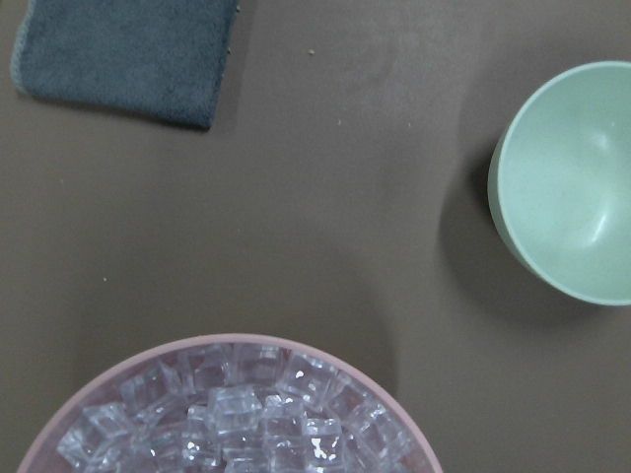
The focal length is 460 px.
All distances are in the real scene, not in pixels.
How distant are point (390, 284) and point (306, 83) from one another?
143mm

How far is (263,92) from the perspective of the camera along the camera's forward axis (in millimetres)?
297

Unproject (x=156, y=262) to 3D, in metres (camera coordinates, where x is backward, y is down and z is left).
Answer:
(-0.293, 0.018, 0.103)

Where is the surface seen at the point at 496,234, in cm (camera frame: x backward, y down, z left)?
(-30.4, -0.1, -12.0)

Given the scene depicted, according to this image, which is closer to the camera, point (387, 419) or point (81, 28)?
point (387, 419)

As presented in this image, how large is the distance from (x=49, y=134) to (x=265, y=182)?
0.461 feet

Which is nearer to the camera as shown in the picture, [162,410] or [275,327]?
[162,410]

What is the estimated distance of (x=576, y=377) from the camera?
1.000ft

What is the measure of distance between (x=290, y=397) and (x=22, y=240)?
19.8 centimetres

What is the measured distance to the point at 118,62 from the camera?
0.926 feet

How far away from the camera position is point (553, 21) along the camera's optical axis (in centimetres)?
30.8

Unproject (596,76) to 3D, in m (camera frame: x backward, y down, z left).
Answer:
(-0.256, -0.090, -0.158)

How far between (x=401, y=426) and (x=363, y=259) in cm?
11.4

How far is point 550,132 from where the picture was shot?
0.958 ft

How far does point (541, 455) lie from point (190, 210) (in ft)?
0.929

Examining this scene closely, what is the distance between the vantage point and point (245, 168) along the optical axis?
296mm

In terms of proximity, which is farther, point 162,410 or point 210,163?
point 210,163

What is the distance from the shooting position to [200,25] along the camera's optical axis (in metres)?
0.286

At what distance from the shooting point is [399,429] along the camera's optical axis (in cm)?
21.6

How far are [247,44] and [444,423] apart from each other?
279 mm

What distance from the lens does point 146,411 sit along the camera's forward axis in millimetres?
232
